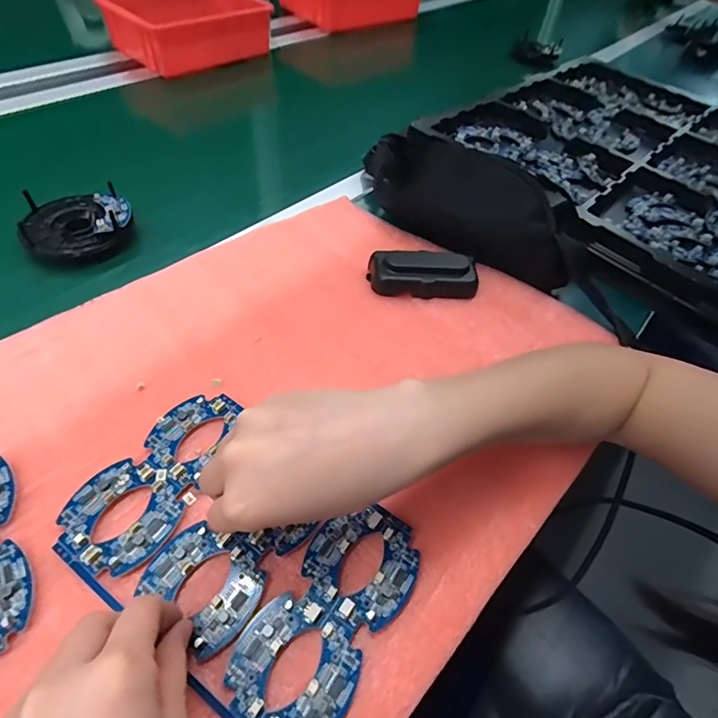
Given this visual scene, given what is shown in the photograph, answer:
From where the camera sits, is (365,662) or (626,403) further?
(626,403)

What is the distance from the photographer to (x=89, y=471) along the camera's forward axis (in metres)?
0.299

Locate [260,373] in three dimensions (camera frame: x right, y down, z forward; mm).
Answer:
(-81, 12, 362)

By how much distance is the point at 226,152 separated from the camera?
104.4 cm

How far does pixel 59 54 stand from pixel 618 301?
70.31 inches

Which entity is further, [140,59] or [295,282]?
[140,59]

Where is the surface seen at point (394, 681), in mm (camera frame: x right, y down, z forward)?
(20, 181, 245)

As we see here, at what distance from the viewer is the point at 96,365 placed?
0.350m

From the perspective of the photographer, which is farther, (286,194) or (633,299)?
(286,194)

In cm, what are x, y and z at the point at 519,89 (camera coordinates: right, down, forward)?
(26.5, -44.4, 72.1)

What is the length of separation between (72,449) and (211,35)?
0.738 meters

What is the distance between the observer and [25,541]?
26.6cm

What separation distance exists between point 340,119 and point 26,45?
42.17 inches

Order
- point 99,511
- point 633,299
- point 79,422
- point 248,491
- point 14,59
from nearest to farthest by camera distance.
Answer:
point 248,491 < point 99,511 < point 79,422 < point 633,299 < point 14,59

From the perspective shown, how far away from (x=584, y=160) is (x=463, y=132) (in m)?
0.175

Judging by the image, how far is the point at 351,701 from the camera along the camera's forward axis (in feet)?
0.777

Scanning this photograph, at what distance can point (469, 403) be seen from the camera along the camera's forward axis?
0.768 feet

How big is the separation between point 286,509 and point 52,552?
6.69 inches

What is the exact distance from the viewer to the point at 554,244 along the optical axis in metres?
0.424

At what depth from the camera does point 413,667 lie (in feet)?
0.823

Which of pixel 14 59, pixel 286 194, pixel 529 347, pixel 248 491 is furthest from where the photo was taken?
pixel 14 59

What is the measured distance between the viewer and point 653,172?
61.6 centimetres

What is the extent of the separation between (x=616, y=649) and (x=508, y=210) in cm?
46.0
